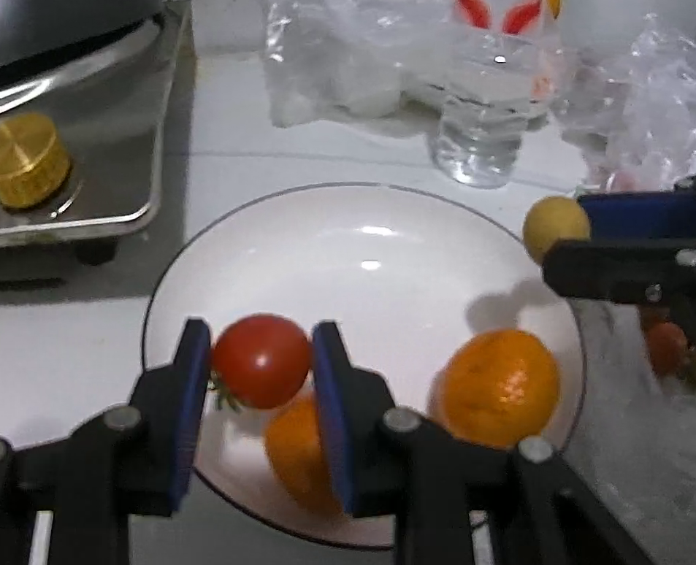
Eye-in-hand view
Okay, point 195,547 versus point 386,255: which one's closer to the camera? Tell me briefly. Of point 195,547 and point 386,255, the shallower in depth is point 195,547.
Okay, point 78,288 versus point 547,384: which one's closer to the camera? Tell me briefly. Of point 78,288 and point 547,384, the shallower in depth is point 547,384.
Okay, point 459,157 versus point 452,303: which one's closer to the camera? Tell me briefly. Of point 459,157 and point 452,303, the shallower in depth is point 452,303.
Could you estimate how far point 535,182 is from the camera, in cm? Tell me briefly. The distance between the lens and point 535,182 is 31.6 cm.
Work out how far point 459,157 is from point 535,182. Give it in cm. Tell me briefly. Going straight from point 459,157 to point 535,182 covers 7.3 cm.
